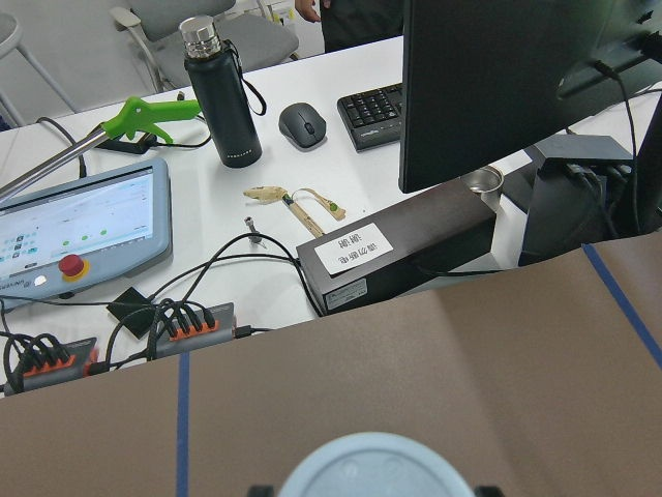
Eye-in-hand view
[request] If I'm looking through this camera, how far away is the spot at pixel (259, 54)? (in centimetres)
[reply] 169.8
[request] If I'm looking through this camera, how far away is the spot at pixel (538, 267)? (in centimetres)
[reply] 45.9
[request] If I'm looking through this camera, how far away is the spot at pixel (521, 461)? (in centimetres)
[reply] 35.4
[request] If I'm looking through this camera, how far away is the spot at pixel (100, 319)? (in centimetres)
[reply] 62.0
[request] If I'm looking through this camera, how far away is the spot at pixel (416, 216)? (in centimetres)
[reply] 57.4
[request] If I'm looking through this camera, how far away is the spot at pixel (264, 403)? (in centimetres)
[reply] 41.1
